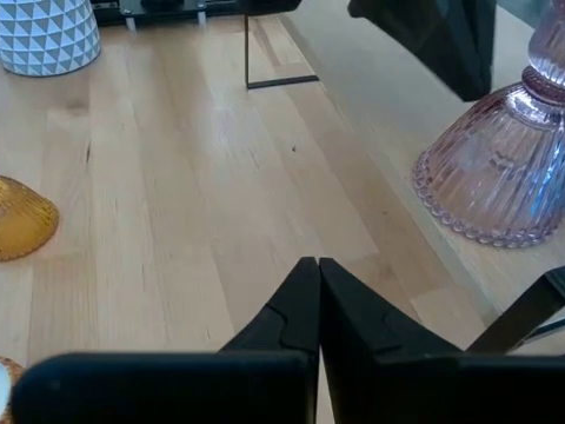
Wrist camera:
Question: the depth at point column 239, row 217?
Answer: Around 35.3 cm.

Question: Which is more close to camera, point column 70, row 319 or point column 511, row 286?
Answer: It looks like point column 511, row 286 is nearer.

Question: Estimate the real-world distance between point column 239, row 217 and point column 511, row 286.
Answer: The distance is about 24.1 cm.

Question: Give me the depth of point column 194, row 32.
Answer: Maybe 56.9 cm.

